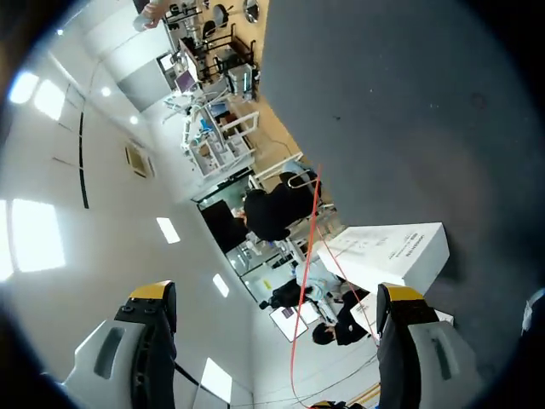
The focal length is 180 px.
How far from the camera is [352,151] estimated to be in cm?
28.8

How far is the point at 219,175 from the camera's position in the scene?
4.655 meters

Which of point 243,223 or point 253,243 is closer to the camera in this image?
point 243,223

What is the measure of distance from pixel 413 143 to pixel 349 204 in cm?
23.6

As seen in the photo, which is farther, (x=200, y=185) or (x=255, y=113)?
(x=200, y=185)

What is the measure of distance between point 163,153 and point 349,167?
5.345 meters

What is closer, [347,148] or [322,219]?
[347,148]

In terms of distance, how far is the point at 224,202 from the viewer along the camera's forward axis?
7.144 ft

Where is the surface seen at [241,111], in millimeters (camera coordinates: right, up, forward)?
(-768, 2091, 3424)

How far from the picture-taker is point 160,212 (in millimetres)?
3262

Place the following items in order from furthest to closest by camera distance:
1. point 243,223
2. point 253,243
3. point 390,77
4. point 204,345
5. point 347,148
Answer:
point 253,243 → point 204,345 → point 243,223 → point 347,148 → point 390,77

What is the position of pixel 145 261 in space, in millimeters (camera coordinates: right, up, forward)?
(-1900, -763, 1997)

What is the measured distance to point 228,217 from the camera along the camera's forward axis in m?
2.168

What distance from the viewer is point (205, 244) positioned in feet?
17.109

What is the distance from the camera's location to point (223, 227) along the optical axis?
2127 mm

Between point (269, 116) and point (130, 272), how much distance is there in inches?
112.33

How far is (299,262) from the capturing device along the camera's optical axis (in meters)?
2.006

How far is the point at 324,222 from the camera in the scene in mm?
2054

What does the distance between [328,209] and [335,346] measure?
7.770 feet

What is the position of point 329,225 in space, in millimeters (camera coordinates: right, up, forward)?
(686, -226, 2294)

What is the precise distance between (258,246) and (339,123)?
3187mm

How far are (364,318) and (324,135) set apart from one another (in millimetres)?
442

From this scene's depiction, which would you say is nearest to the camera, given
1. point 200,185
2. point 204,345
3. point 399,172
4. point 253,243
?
point 399,172
